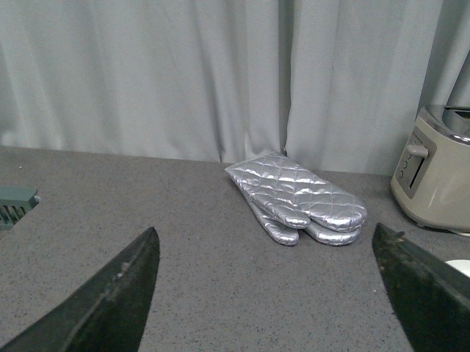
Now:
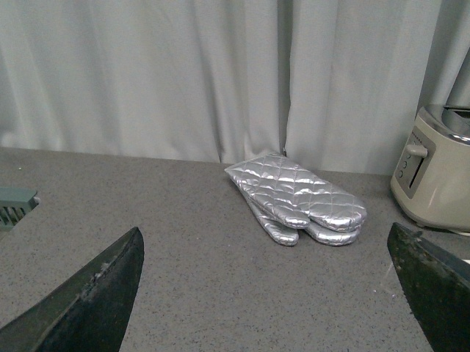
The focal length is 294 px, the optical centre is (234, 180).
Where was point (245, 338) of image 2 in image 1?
[245, 337]
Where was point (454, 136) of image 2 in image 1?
[455, 136]
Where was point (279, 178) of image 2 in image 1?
[279, 178]
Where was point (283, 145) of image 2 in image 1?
[283, 145]
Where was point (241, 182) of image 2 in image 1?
[241, 182]
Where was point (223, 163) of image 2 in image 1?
[223, 163]
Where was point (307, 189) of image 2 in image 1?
[307, 189]
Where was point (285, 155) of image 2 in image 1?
[285, 154]
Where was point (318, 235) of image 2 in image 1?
[318, 235]
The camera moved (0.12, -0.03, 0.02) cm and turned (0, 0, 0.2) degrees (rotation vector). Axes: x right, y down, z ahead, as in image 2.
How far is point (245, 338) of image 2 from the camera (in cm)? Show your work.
In image 1: (245, 337)
Lens distortion: small
With the camera's turn undone = (245, 337) rotated by (0, 0, -0.2) degrees = (246, 337)
Disparity in x = 246 - 245 = 1 px, too small to triangulate
Depth ≈ 35.4 cm
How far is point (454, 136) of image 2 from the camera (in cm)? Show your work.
In image 1: (455, 136)
Lens distortion: small
With the camera's turn undone = (455, 136) rotated by (0, 0, -0.2) degrees = (455, 135)
Disparity in x = 455 - 454 = 1 px, too small to triangulate
Depth ≈ 44.9 cm
